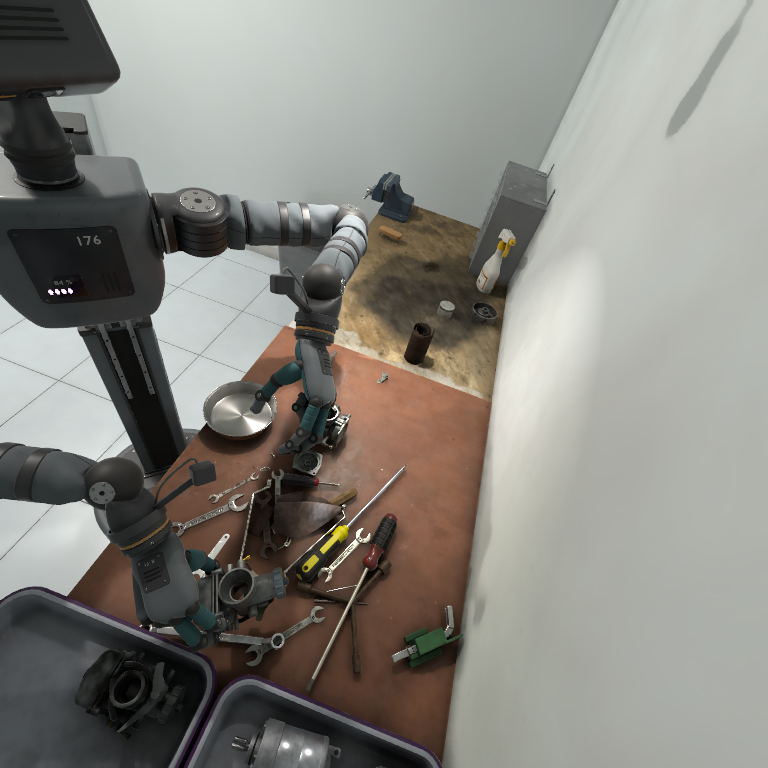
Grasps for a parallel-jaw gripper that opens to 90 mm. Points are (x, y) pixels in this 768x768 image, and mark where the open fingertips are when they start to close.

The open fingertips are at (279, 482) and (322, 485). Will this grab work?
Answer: Yes

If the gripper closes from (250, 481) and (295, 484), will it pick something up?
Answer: No

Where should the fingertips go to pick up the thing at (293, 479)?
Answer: [[279, 481], [321, 482]]

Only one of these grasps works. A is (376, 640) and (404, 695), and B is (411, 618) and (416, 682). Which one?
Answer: B

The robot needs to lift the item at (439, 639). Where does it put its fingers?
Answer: [[402, 631], [428, 669]]

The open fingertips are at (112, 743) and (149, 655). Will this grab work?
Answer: Yes

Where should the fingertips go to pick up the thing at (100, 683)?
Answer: [[108, 729], [154, 656]]

